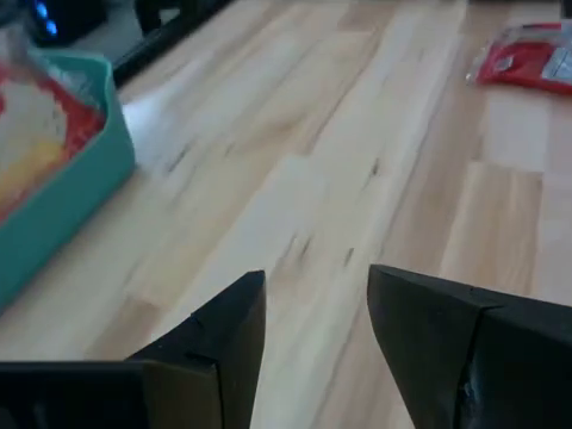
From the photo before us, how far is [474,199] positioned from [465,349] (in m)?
0.209

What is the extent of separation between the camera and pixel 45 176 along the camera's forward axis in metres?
0.241

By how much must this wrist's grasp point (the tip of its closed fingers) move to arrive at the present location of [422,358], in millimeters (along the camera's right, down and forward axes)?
(18, 7, -37)

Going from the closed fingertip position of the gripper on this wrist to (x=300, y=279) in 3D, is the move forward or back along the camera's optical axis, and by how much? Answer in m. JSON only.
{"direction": "forward", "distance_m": 0.113}

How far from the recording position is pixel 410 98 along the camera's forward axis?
1.087ft

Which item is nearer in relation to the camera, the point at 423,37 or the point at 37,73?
the point at 37,73

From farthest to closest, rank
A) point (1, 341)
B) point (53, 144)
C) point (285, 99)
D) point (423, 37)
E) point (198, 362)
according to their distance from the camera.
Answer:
1. point (423, 37)
2. point (285, 99)
3. point (53, 144)
4. point (1, 341)
5. point (198, 362)

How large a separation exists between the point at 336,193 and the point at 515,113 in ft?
0.523

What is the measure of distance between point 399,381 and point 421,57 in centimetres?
36.1

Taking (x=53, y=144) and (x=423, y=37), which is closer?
(x=53, y=144)

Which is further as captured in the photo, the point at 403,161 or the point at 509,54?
the point at 509,54

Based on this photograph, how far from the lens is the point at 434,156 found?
278 millimetres

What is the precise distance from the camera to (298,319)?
205 mm

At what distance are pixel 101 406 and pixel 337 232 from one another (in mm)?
212

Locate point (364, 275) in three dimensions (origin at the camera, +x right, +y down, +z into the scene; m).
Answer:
(0.044, 0.035, 0.219)

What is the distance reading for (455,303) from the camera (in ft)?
0.220

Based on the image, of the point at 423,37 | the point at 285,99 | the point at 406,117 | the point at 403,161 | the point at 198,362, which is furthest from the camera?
the point at 423,37

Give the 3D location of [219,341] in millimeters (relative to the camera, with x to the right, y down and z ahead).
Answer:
(-11, 22, 66)

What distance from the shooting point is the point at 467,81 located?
0.337 m

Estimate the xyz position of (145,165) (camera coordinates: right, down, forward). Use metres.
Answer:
(-0.116, -0.041, 0.317)

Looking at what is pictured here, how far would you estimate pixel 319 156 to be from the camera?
0.295 metres

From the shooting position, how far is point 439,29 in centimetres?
41.0

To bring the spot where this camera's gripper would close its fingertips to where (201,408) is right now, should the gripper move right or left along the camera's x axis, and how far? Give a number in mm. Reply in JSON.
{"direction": "left", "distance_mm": 20}

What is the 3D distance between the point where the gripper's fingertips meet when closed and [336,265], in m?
0.119

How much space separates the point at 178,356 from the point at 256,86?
1.160 feet

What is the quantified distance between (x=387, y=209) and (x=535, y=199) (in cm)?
8.9

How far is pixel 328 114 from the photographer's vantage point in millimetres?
331
